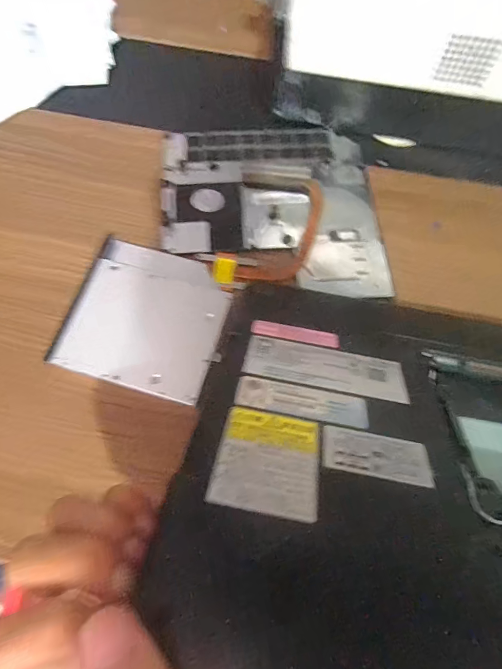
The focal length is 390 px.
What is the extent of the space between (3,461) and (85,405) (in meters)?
0.076

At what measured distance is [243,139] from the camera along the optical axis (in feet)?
1.413

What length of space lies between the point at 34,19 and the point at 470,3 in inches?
19.64

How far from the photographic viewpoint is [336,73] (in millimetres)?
320

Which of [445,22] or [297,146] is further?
[297,146]

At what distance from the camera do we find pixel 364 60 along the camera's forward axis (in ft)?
1.013

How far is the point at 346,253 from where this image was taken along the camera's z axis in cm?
37.4

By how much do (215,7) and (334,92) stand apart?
25.4 cm

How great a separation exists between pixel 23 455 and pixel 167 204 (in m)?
0.258

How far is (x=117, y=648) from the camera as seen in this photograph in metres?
0.123

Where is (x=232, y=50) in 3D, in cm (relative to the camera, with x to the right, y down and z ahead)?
(-2.4, -36.4, 50.2)

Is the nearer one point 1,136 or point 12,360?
point 12,360

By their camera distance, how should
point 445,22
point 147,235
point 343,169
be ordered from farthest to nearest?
point 343,169
point 147,235
point 445,22

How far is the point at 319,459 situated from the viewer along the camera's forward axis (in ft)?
0.602

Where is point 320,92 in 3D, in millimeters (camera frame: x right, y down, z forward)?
(72, -255, 413)

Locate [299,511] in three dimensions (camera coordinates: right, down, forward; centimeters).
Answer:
(2.0, 7.3, 16.2)

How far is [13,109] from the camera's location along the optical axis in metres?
0.449

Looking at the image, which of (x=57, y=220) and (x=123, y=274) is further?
(x=57, y=220)

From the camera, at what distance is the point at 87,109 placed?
47.5 centimetres

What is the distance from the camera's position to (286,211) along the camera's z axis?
390mm

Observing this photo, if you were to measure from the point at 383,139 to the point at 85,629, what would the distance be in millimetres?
476

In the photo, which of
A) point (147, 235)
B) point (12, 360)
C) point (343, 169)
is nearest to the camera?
point (12, 360)

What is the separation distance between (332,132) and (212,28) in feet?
0.782
